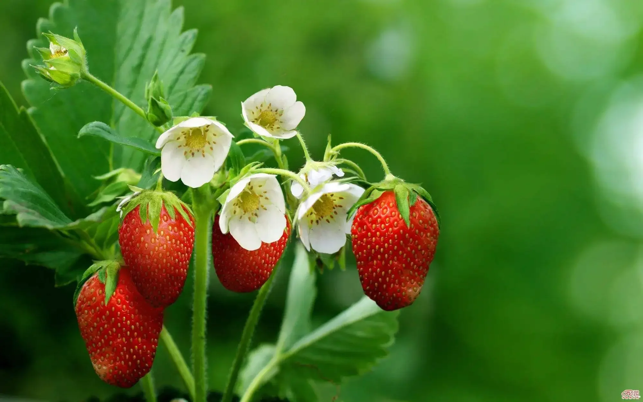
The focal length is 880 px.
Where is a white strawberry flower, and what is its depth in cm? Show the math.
Pixel: (193, 150)
Opposite edges: (162, 172), (225, 128)
Apparent size = √((225 - 162)² + (172 - 128)²) = 77 px
Real size ≈ 2.3 cm
Distance = focal length · real size / apparent size = 880 · 2.3 / 77 = 26.3 cm
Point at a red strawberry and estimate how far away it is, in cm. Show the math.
Pixel: (118, 329)
Opposite edges: (103, 274), (132, 384)
Apparent size = √((132 - 103)² + (384 - 274)²) = 114 px
Real size ≈ 3.5 cm
Distance = focal length · real size / apparent size = 880 · 3.5 / 114 = 27.0 cm
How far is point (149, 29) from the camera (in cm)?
34.6
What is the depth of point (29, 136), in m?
0.301
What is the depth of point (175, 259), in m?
0.256
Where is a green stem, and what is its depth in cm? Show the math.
Pixel: (117, 95)
Opposite edges: (83, 72), (162, 130)
Apparent size = √((162 - 83)² + (130 - 72)²) = 98 px
Real size ≈ 2.9 cm
Distance = focal length · real size / apparent size = 880 · 2.9 / 98 = 26.0 cm
